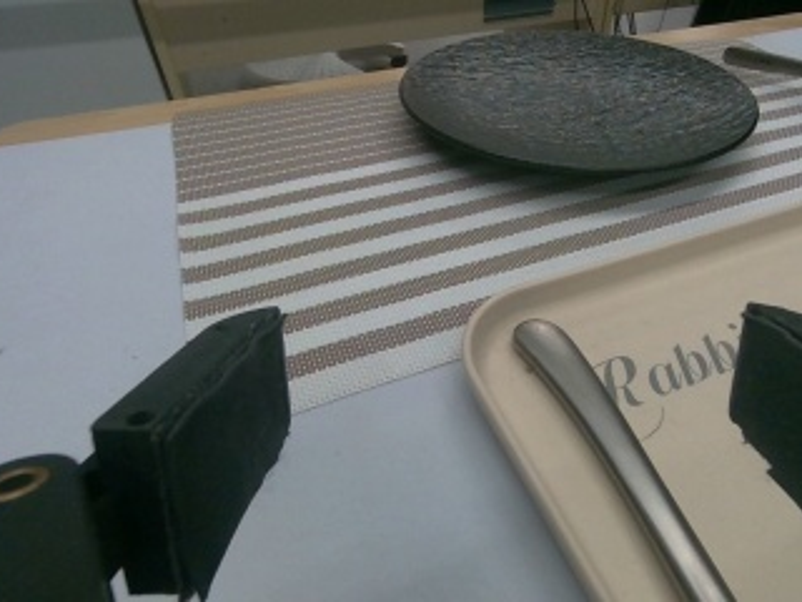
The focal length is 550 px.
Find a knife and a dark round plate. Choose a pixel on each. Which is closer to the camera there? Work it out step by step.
Knife: at (605, 425), depth: about 16.6 cm
Dark round plate: at (577, 96), depth: about 34.9 cm
Comparison: 16.6 < 34.9
Closer to the camera: knife
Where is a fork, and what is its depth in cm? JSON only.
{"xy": [788, 61], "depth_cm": 39.1}
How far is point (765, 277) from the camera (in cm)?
22.5
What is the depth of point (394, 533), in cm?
14.7
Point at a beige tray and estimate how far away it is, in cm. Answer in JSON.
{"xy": [675, 289], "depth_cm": 21.9}
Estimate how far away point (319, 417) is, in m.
0.175
